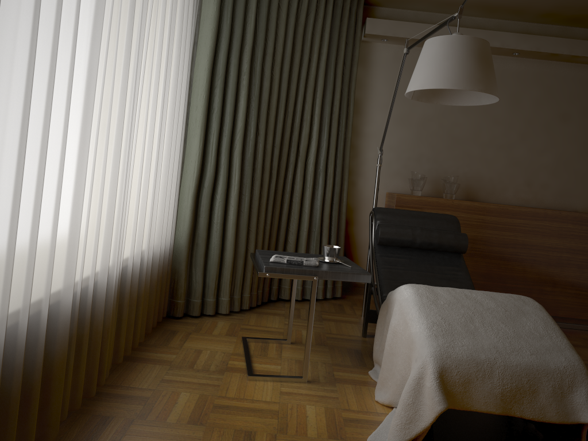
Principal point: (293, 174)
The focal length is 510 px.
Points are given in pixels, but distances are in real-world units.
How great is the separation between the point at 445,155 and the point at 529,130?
753 mm

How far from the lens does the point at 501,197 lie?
171 inches

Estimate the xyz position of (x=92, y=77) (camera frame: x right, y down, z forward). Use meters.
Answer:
(-0.64, -0.31, 1.62)

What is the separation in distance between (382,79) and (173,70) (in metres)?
2.19

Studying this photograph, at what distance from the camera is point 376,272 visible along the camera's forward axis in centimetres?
306

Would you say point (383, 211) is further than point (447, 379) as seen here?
Yes

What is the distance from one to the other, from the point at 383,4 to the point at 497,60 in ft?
3.60

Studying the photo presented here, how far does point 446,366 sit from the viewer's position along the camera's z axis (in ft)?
5.93

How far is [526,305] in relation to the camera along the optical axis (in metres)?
2.17

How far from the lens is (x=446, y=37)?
7.82 feet

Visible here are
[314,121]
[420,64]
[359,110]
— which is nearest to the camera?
[420,64]

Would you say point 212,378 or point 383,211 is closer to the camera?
point 212,378

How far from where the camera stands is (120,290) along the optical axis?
88.1 inches

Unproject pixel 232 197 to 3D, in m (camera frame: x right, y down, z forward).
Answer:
(-0.40, 0.14, 3.28)

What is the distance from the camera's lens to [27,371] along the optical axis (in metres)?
1.43

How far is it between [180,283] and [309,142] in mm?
1448

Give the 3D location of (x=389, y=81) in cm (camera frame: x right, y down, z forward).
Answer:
(82, -80, 436)

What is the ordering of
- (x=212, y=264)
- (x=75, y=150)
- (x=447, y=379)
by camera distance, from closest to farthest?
(x=75, y=150)
(x=447, y=379)
(x=212, y=264)

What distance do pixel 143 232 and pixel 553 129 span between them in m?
3.61

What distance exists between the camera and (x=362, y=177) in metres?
4.35

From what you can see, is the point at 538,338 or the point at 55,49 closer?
the point at 55,49

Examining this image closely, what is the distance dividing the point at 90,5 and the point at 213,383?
63.4 inches

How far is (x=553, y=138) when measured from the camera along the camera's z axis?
4352mm
